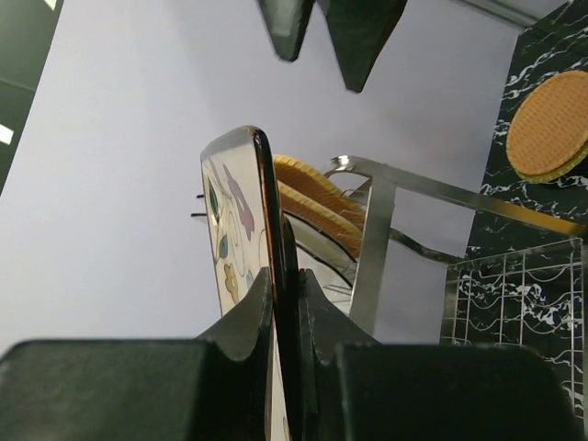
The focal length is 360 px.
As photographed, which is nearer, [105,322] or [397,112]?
[105,322]

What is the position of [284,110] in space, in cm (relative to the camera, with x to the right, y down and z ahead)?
(-2.2, -23.1, 73.2)

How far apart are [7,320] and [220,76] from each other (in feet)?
1.980

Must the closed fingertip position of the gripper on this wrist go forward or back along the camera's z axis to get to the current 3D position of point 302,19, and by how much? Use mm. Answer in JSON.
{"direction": "forward", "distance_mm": 37}

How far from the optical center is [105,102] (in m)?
0.677

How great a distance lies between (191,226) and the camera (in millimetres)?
698

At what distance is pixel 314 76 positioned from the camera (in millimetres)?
744

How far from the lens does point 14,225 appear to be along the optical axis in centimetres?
65.0

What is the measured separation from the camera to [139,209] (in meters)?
0.684

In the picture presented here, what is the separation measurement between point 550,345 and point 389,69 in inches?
23.53

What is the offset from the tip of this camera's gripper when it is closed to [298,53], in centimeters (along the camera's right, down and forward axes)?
(0.3, -11.2, 4.5)

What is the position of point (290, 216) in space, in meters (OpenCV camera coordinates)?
(-0.005, -0.008, 0.388)

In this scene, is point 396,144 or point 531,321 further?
point 396,144

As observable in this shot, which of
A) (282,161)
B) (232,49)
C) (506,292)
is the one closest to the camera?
(282,161)

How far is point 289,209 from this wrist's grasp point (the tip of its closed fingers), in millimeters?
268

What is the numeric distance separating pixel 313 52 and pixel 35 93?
545mm

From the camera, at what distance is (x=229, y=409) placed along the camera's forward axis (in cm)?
4.6

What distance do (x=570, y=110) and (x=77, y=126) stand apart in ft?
2.851

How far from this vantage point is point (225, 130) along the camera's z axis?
71.2cm

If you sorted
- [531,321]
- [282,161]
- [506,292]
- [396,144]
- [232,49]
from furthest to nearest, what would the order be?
[396,144]
[232,49]
[506,292]
[531,321]
[282,161]

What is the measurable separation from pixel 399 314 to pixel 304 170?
487mm

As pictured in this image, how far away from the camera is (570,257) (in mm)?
547

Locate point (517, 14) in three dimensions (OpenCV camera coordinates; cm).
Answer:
(49.5, -46.7, 78.9)

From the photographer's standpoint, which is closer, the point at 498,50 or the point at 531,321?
the point at 531,321

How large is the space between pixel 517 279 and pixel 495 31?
57.3cm

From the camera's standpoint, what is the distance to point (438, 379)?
3.1 cm

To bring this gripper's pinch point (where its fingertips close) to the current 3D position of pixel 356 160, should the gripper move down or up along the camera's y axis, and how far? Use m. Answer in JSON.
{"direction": "up", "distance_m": 0.094}
